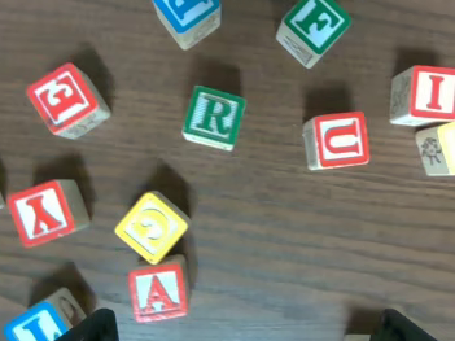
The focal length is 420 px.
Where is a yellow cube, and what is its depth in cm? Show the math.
Position in the image: (152, 227)
Edges: (133, 249), (172, 204)
Size in pixels = √((172 − 133)² + (249 − 204)²) = 60 px
Actual size ≈ 3.3 cm
Depth = focal length × actual size / size in pixels = 420 × 3.3 / 60 = 23.1 cm
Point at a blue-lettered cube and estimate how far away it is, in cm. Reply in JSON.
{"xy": [186, 1], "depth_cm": 23.4}
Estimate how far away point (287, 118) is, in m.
0.269
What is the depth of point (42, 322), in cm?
23.0
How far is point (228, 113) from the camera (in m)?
0.237
